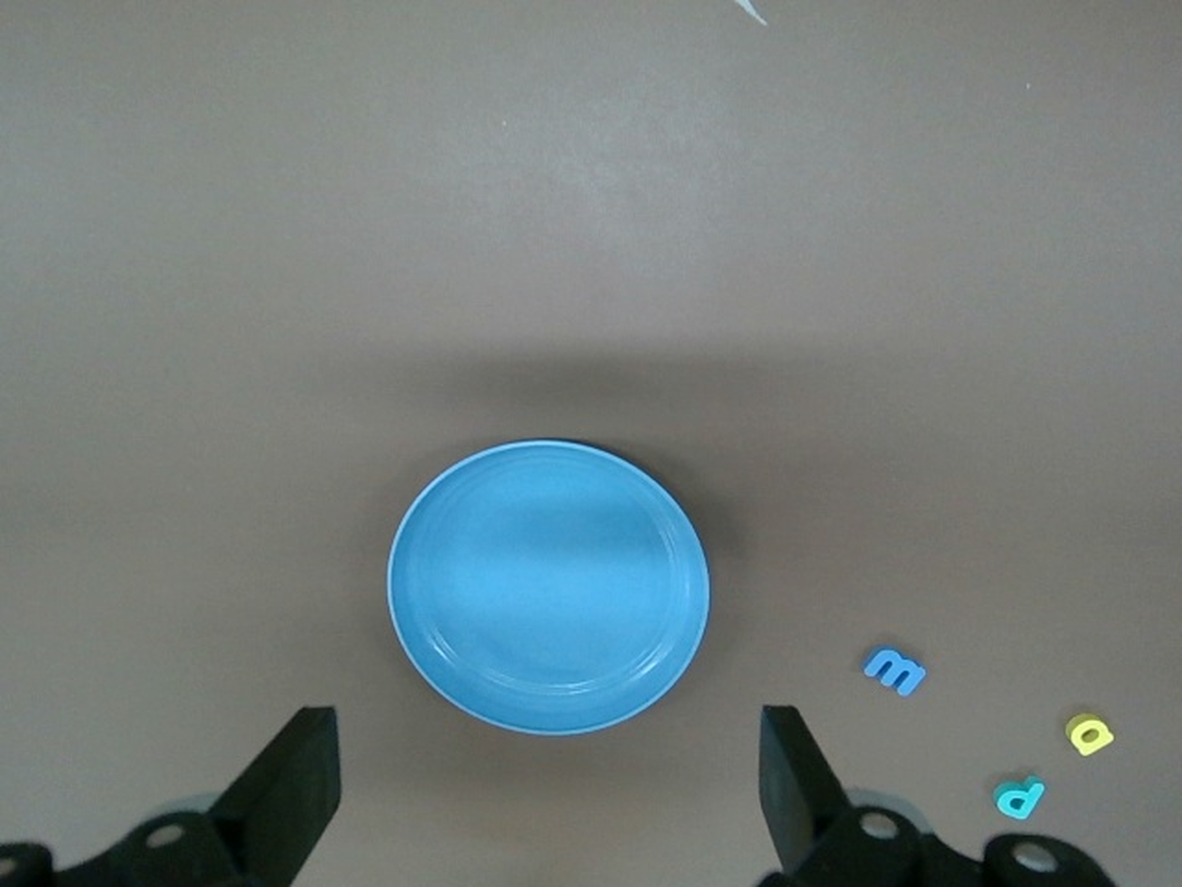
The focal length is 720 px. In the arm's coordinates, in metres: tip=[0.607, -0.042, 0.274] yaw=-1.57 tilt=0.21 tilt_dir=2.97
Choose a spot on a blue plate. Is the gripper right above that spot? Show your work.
Blue plate: at (551, 583)
Going straight down, the gripper lands at: (596, 418)
Gap right in the image ≈ -0.030 m
Gap up in the image ≈ -0.105 m
Image right, in the arm's axes = (cos(yaw), sin(yaw)) = (cos(-1.57), sin(-1.57)) = (0.001, -1.000)
Image up, in the arm's axes = (-sin(yaw), cos(yaw)) = (1.000, 0.001)
Move = gap right × image right + gap up × image up = -0.030 × (0.001, -1.000) + (-0.105) × (1.000, 0.001) = (-0.105, 0.030) m
Goal = tip + move = (0.607, -0.042) + (-0.105, 0.030) = (0.502, -0.012) m
Length of the move = √((-0.105)² + 0.030²) = 0.109 m
Lined up (within 0.02 m)? 0.109 ≥ 0.02, so no
